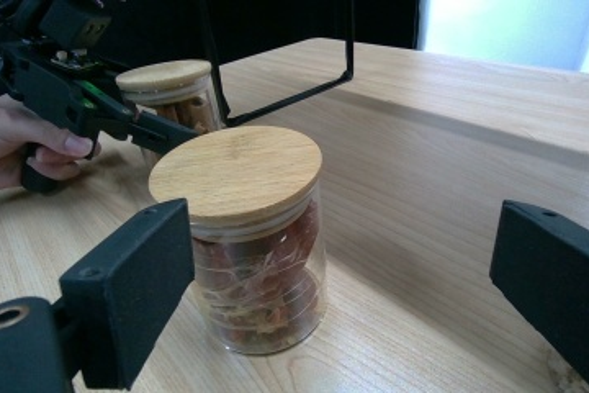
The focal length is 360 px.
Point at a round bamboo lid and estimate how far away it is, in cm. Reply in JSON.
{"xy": [242, 171], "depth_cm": 13.4}
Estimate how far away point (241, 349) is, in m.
0.161
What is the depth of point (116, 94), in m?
0.272
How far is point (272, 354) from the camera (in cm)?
16.4
